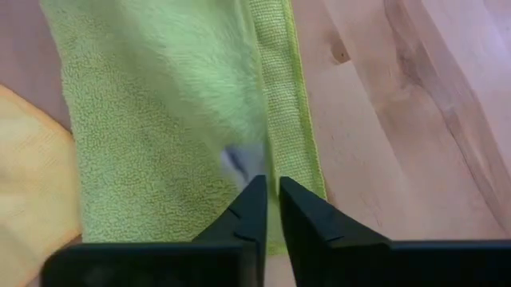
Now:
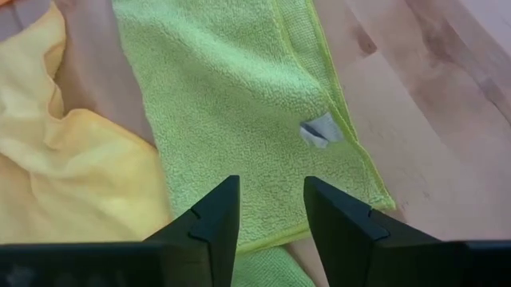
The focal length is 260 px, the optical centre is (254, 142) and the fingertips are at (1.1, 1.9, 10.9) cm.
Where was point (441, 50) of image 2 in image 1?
[412, 72]
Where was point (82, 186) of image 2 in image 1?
out of view
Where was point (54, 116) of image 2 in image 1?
out of view
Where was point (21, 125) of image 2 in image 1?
out of view
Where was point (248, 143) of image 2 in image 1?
[193, 144]
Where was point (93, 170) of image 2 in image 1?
out of view
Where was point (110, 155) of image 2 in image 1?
[9, 139]
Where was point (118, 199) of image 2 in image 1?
[10, 198]
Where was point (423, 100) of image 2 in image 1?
[389, 122]
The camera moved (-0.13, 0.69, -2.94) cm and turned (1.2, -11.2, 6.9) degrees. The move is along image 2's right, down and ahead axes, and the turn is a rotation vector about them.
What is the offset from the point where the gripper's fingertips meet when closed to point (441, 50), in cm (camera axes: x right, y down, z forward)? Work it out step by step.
In image 1: (412, 72)
Lens distortion: small
Without the rotation = (412, 72) rotated by (-1.2, 11.2, -6.9) degrees = (479, 43)
Shift in x = 479 − 441 = 38 px
Pixels from centre = 479 − 254 = 225 px
Depth = (focal length × move right − pixels from centre × move ahead) / shift = (260 × (-0.13) − 225 × (-2.94)) / 38 = (-33.8 − (-661.5)) / 38 = 627.7 / 38 = 16.5 cm
Right of the camera ≈ 12.1 cm
Down from the camera ≈ -5.9 cm
Offset = (right, down, depth) − fingertips = (12.1, -5.9, 16.5) − (1.1, 1.9, 10.9) = (11.0, -7.8, 5.6) cm
Between the fingers? no
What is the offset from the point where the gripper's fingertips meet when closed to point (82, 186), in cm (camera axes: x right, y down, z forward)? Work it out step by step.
In image 1: out of view, so can't triangulate
Depth ≈ 22.2 cm
Right of the camera = (x − centre x) × depth / focal length = (82 − 254) × 22.2 / 260 = -14.7 cm
Down from the camera = (y − centre y) × depth / focal length = (186 − 142) × 22.2 / 260 = 3.8 cm
Offset = (right, down, depth) − fingertips = (-14.7, 3.8, 22.2) − (1.1, 1.9, 10.9) = (-15.8, 1.9, 11.3) cm
Between the fingers? no
